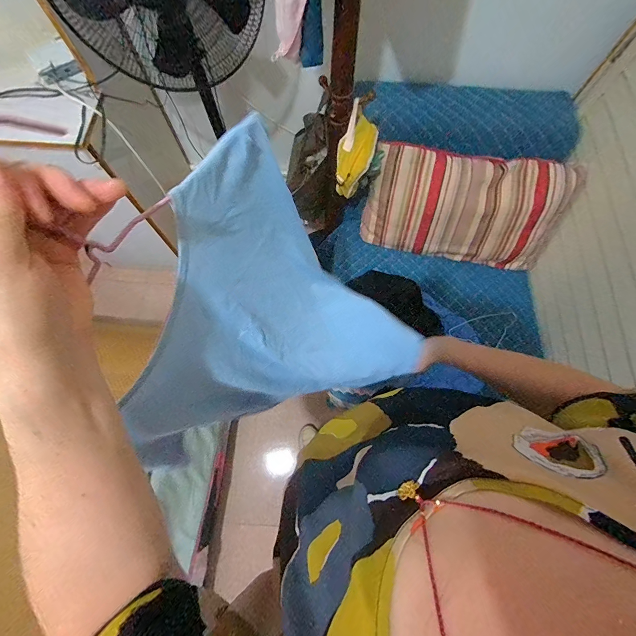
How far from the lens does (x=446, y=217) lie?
1079mm

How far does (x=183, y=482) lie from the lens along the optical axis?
38.68 inches

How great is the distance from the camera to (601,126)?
0.907 m

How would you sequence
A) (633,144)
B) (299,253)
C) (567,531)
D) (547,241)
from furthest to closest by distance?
(547,241) → (633,144) → (299,253) → (567,531)

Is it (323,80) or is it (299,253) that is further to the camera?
(323,80)

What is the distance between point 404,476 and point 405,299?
0.913 meters

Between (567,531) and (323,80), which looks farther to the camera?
(323,80)

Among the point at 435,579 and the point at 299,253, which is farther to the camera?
the point at 299,253

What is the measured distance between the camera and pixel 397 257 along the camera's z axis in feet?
3.818

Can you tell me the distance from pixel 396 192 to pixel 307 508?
1.001 m

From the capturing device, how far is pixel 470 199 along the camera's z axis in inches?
40.81

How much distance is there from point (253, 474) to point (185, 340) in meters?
1.173

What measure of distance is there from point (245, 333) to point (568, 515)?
0.352 metres

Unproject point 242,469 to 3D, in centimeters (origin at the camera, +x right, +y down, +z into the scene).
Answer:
(-31.8, 64.3, 133.0)

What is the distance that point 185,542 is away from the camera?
955mm

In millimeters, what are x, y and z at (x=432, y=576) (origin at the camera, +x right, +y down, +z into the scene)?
(60, 135, 165)

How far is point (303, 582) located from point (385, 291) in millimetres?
976

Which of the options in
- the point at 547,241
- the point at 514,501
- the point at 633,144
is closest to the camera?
the point at 514,501

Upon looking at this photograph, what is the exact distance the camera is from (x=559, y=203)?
1051mm

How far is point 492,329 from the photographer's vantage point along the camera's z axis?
1.073 m

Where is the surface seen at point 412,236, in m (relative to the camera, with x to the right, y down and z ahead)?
(0.343, -0.295, 1.138)

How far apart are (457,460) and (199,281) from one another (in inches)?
11.24

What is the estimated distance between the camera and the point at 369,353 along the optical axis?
570mm
